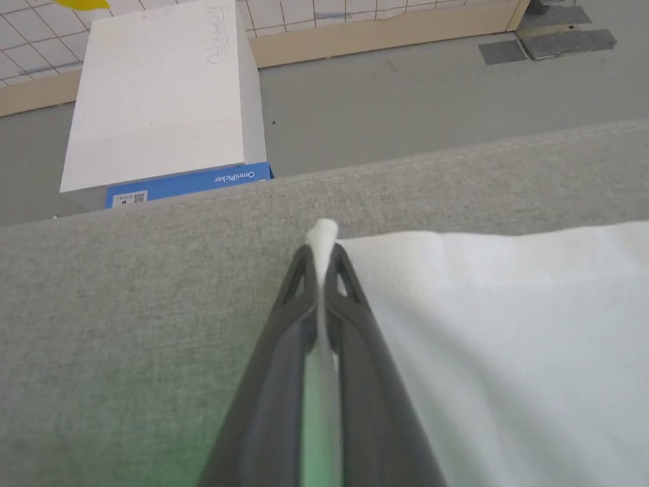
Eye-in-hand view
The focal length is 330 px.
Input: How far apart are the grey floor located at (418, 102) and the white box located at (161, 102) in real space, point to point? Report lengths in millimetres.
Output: 394
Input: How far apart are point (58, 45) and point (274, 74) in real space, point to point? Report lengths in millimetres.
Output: 357
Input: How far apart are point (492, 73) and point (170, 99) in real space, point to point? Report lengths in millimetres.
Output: 512
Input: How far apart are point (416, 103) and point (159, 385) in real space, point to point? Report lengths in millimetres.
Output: 568
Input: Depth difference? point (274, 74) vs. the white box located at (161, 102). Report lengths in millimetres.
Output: 191
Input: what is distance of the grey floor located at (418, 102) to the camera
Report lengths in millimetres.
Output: 550
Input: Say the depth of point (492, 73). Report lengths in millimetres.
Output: 556
